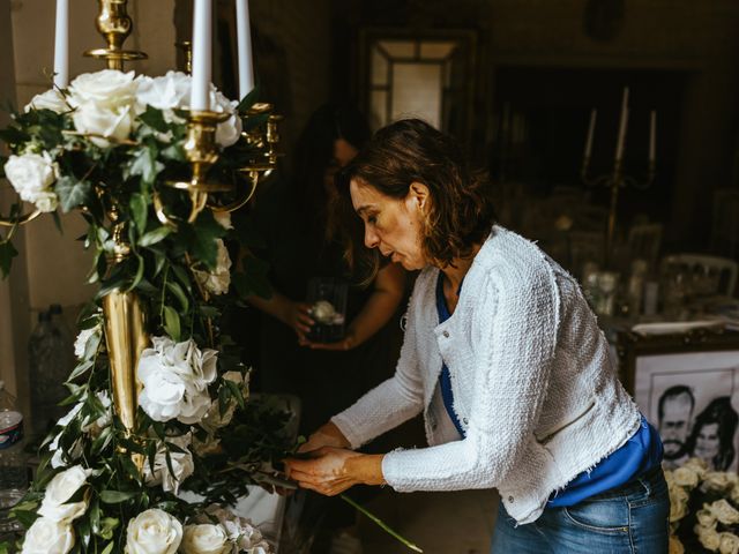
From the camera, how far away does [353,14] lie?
6215 millimetres

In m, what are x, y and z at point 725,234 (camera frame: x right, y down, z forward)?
(3.51, -0.42, 7.02)

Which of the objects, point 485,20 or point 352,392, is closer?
point 352,392

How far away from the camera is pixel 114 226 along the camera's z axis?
0.84 m

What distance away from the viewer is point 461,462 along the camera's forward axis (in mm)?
1145

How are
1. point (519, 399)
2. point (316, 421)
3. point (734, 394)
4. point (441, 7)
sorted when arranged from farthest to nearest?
point (441, 7)
point (734, 394)
point (316, 421)
point (519, 399)

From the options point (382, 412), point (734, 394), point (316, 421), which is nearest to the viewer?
point (382, 412)

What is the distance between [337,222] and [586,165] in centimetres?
233

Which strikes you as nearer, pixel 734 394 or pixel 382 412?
pixel 382 412

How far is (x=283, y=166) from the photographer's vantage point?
10.2 ft

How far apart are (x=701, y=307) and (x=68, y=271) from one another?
286 cm

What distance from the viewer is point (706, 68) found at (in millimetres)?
7289

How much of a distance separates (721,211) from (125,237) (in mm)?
7357

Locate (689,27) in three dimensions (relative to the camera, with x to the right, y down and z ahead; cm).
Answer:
(317, -247, 706)

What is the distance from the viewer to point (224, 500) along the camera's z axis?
45.2 inches

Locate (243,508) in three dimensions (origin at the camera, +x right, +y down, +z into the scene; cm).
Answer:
(-26, 47, 146)

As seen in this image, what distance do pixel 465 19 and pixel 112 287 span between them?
6109mm

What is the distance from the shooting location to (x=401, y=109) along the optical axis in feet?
20.8

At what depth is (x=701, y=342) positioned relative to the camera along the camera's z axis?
283 centimetres

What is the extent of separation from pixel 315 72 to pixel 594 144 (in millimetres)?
3943

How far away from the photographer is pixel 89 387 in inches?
37.1

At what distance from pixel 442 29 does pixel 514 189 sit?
5.01 ft

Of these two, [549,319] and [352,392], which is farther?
[352,392]
